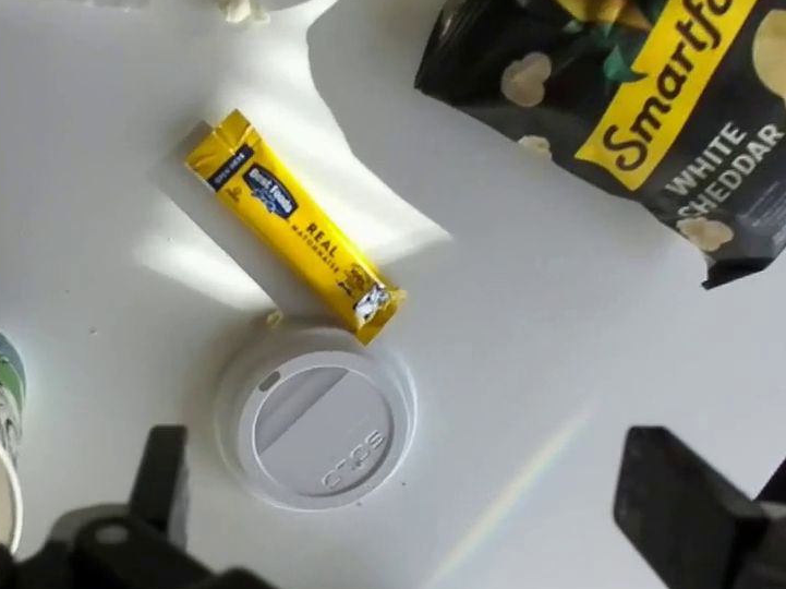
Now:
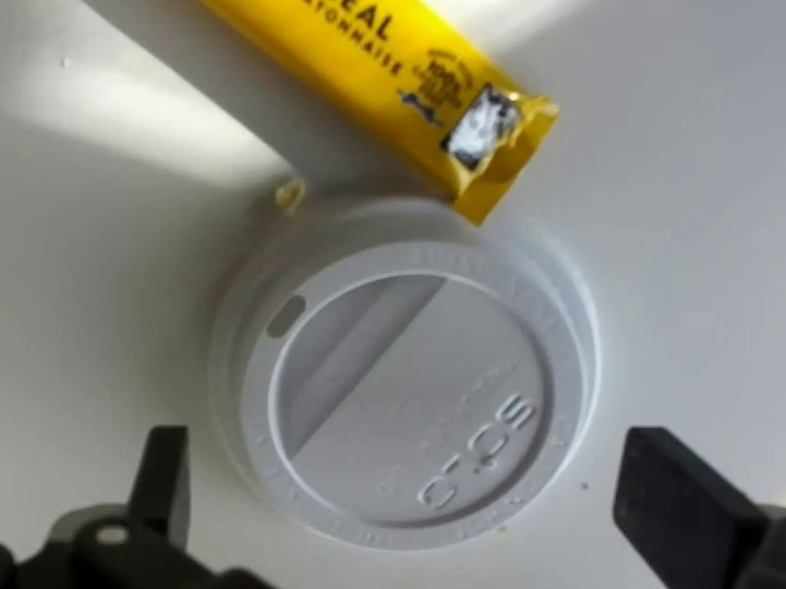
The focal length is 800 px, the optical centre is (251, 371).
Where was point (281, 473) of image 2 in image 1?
[253, 462]
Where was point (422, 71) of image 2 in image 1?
[348, 272]
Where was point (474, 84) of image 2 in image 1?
[371, 281]
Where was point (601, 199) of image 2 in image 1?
[423, 338]
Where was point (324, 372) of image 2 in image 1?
[279, 411]
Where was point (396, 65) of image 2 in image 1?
[336, 269]
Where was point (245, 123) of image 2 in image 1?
[257, 282]
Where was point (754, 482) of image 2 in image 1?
[487, 487]
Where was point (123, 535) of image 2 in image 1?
on the gripper
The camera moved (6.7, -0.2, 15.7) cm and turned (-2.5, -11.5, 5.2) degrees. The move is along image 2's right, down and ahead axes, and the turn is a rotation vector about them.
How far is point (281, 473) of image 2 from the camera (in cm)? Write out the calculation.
Same point in image 1: (253, 462)
Lens distortion: small
With the camera's turn undone = (253, 462) rotated by (2.5, 11.5, -5.2) degrees = (422, 420)
Shift in x = 422 - 281 = 141 px
Pixels from centre = 422 - 251 = 171 px
Depth = (focal length * move right - pixels from centre * move ahead) / shift = (800 * 6.7 - 171 * 15.7) / 141 = (5360 - 2684.7) / 141 = 2675.3 / 141 = 19.0 cm
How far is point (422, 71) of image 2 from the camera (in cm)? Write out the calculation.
Same point in image 1: (348, 272)
Lens distortion: small
With the camera's turn undone = (348, 272) rotated by (2.5, 11.5, -5.2) degrees = (507, 215)
Shift in y = 215 - 71 = 144 px
Pixels from centre = 215 - 371 = -156 px
Depth = (focal length * move down - pixels from centre * move ahead) / shift = (800 * (-0.2) - (-156) * 15.7) / 144 = (-160 - (-2449.2)) / 144 = 2289.2 / 144 = 15.9 cm
